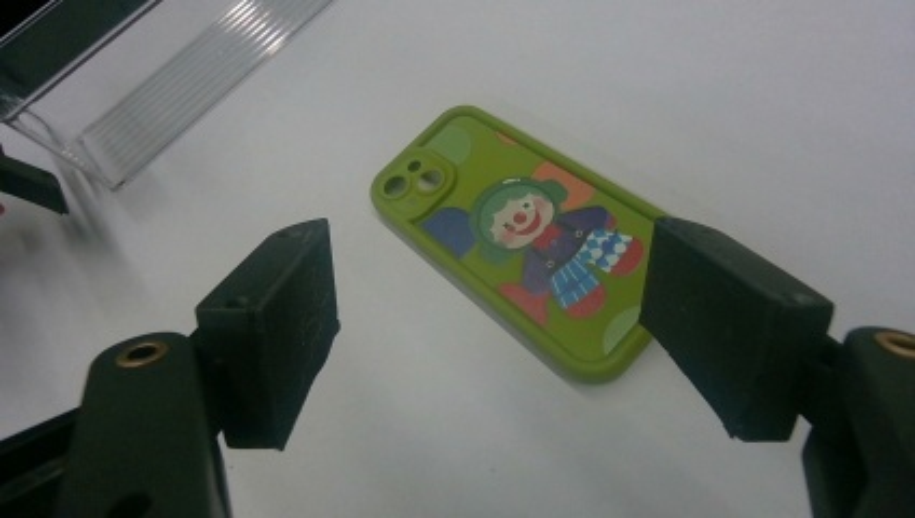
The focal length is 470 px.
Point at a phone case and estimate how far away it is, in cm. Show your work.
Pixel: (529, 229)
Endpoints: (478, 300), (587, 169)
Size in pixels = √((587 - 478)² + (300 - 169)²) = 170 px
Actual size ≈ 7.7 cm
Depth = focal length × actual size / size in pixels = 470 × 7.7 / 170 = 21.3 cm
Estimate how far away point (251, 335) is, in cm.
6.9
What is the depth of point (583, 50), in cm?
26.1
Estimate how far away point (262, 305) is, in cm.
7.0
